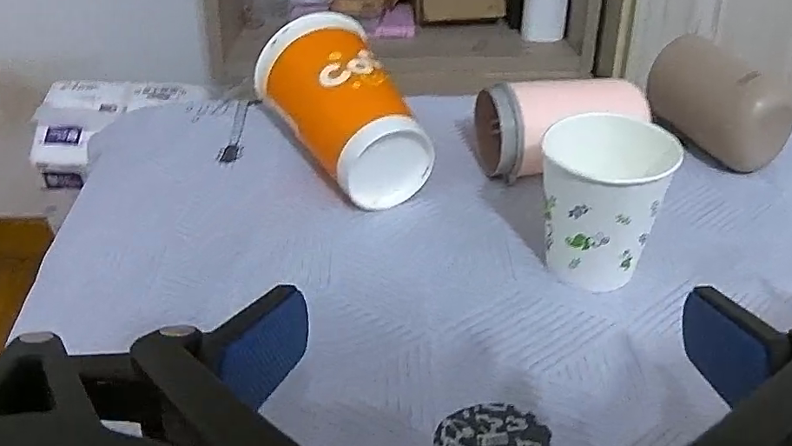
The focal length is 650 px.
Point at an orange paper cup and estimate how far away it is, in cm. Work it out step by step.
Position in the image: (318, 75)
Opposite edges: (306, 147), (388, 75)
Span in the image = sqrt((388 - 306)^2 + (147 - 75)^2) = 109 px
Physical span: about 7.0 cm
Depth = focal length * physical span / span in the image = 650 * 7.0 / 109 = 41.7 cm
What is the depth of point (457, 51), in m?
0.85
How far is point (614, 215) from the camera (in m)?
0.32
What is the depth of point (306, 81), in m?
0.41
